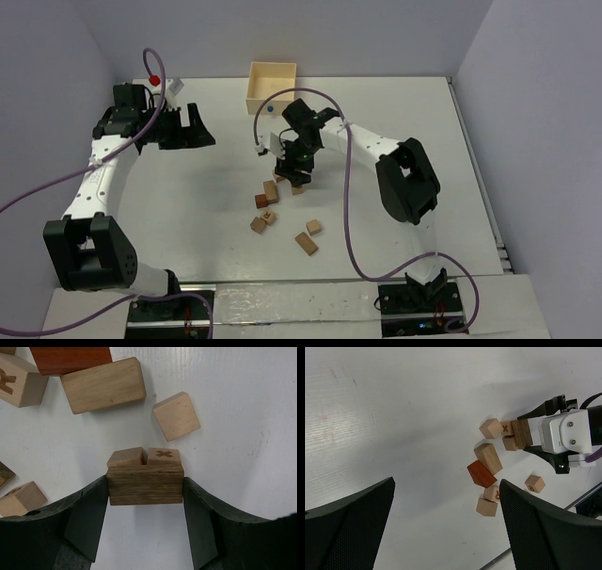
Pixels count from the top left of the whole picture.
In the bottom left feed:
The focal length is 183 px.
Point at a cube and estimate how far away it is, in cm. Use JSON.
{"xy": [176, 416], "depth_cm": 14.3}
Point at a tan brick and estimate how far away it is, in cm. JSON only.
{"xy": [103, 385], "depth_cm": 13.6}
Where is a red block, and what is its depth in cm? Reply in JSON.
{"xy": [69, 358], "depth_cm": 13.2}
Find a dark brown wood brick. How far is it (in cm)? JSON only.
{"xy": [145, 482], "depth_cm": 14.1}
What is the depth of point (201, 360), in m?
0.153
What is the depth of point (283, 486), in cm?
19.7
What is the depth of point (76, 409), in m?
0.143
